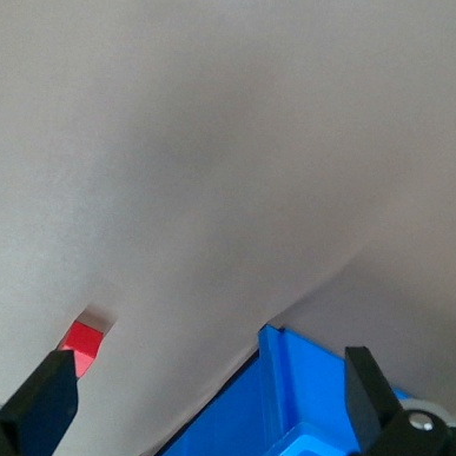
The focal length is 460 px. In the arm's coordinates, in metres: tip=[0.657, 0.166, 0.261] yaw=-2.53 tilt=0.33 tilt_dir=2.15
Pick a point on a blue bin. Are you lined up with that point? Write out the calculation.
Blue bin: pixel (278, 417)
Going straight down, the gripper lands at: (228, 127)
Gap right in the image ~ 0.042 m
Gap up in the image ~ -0.222 m
Image right, in the arm's axes = (cos(yaw), sin(yaw)) = (cos(-2.53), sin(-2.53)) = (-0.819, -0.574)
Image up, in the arm's axes = (-sin(yaw), cos(yaw)) = (0.574, -0.819)
Move = gap right * image right + gap up * image up = 0.042 * (-0.819, -0.574) + (-0.222) * (0.574, -0.819) = (-0.162, 0.158) m
Target = tip + move = (0.657, 0.166) + (-0.162, 0.158) = (0.495, 0.324) m
Length of the move = sqrt((-0.162)**2 + 0.158**2) = 0.226 m
Lined up (within 0.02 m)? 0.226 >= 0.02, so no
